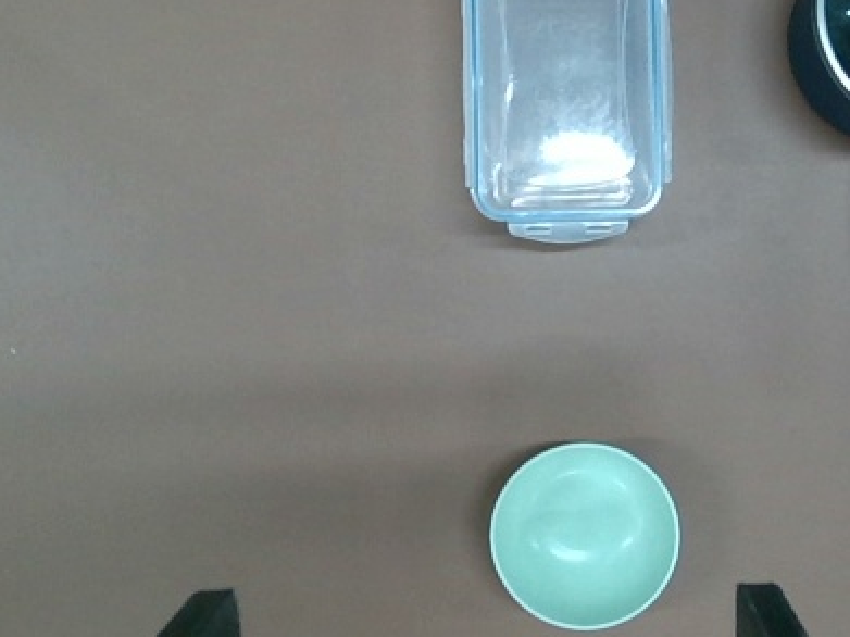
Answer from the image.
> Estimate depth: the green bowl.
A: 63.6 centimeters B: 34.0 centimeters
A: 63.6 centimeters
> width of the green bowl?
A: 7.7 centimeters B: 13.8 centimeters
B: 13.8 centimeters
